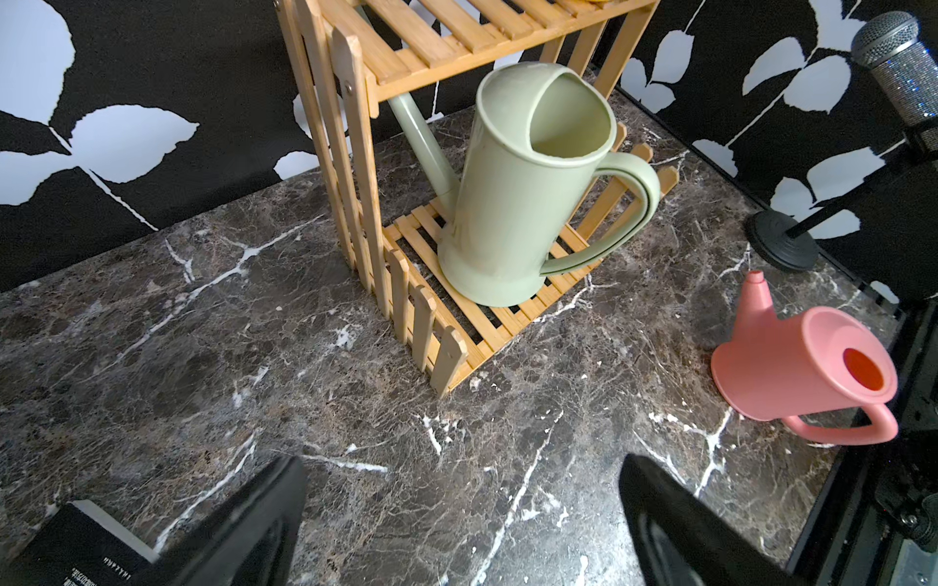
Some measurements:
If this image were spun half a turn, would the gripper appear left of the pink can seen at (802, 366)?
no

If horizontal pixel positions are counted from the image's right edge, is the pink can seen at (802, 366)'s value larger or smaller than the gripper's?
smaller

